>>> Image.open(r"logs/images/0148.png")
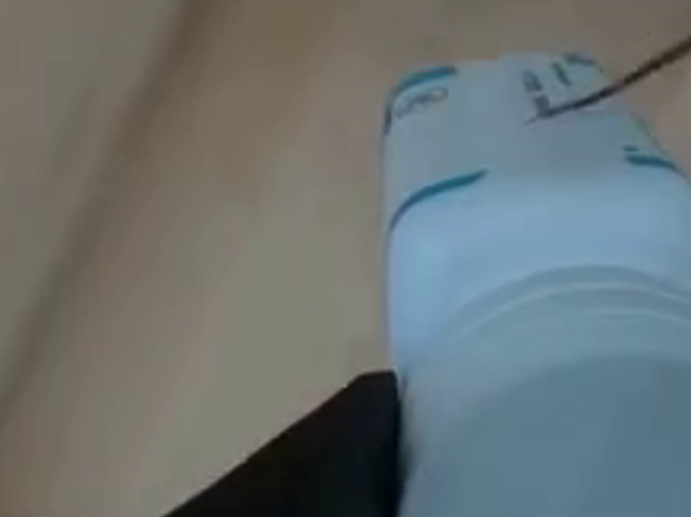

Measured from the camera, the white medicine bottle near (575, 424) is 0.092 m away.
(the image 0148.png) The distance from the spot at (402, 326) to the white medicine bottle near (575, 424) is 0.029 m.
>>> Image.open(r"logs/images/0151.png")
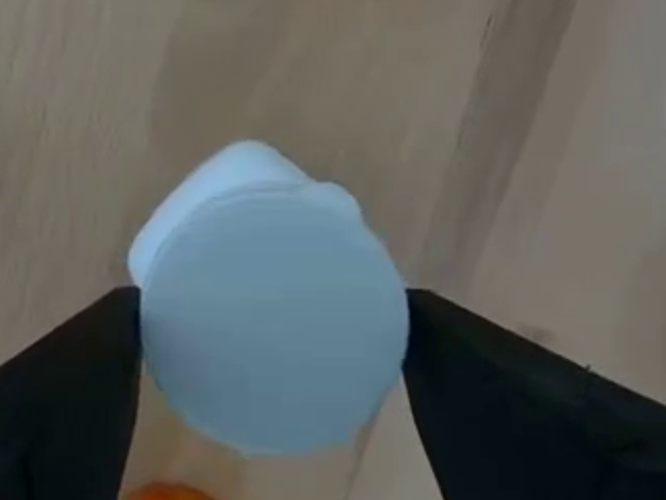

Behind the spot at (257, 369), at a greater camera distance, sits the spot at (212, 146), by 0.075 m.
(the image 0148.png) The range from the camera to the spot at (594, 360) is 0.090 m.
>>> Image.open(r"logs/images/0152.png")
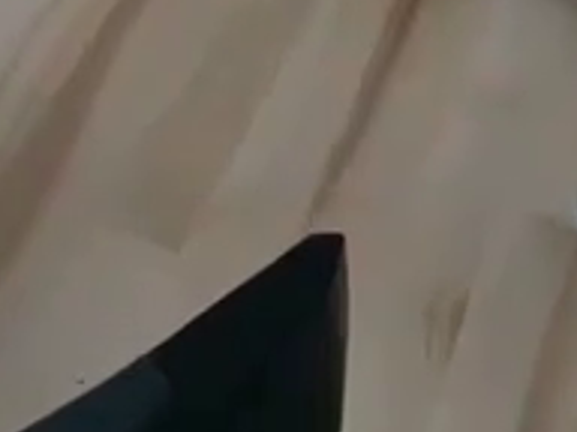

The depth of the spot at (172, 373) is 0.075 m.
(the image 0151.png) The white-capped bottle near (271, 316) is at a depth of 0.095 m.
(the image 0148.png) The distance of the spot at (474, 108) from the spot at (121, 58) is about 0.179 m.
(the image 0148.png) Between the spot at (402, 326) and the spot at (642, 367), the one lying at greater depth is the spot at (402, 326).
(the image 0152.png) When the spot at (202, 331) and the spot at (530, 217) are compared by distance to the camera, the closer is the spot at (202, 331).
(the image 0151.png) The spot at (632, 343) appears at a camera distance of 0.349 m.
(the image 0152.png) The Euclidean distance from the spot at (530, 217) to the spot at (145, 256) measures 0.202 m.
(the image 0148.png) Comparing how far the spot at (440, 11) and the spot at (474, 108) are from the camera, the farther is the spot at (440, 11).
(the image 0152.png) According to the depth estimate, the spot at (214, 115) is 0.511 m from the camera.
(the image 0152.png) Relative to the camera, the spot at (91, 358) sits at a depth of 0.459 m.
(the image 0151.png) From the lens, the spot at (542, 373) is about 0.081 m away.
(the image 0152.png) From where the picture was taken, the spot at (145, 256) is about 0.480 m away.
